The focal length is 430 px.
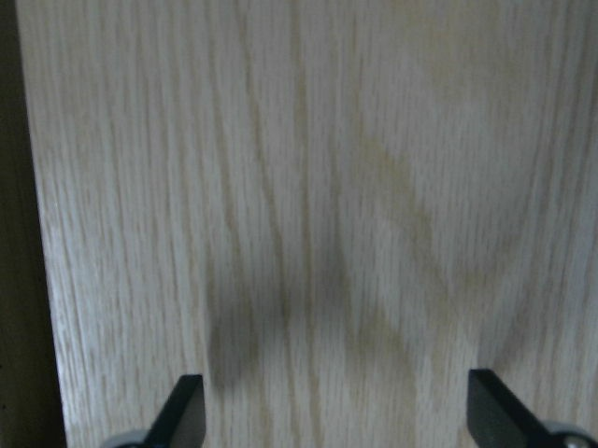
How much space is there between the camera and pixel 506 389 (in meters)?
0.13

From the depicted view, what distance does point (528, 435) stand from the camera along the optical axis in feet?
0.35

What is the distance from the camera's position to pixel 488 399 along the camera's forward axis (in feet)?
0.42

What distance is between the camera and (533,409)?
171 mm

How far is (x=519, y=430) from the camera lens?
0.11 m

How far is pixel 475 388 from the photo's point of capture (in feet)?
0.46

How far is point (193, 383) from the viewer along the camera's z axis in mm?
138
